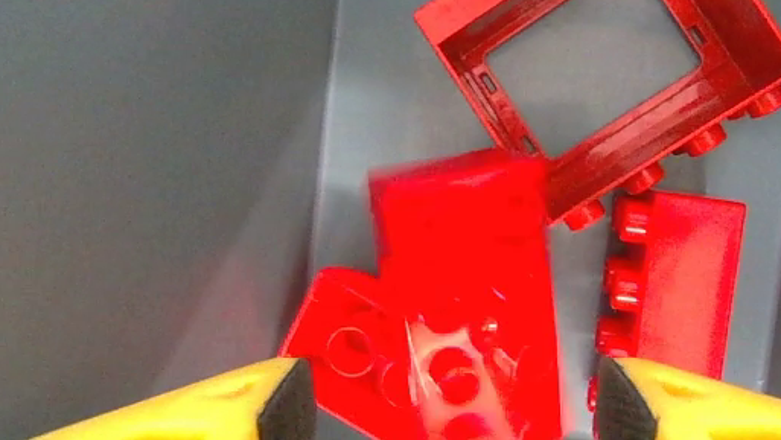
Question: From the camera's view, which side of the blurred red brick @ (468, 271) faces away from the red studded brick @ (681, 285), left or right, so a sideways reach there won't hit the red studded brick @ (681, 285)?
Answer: left

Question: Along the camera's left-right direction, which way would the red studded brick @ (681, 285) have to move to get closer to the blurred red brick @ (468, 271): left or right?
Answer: left

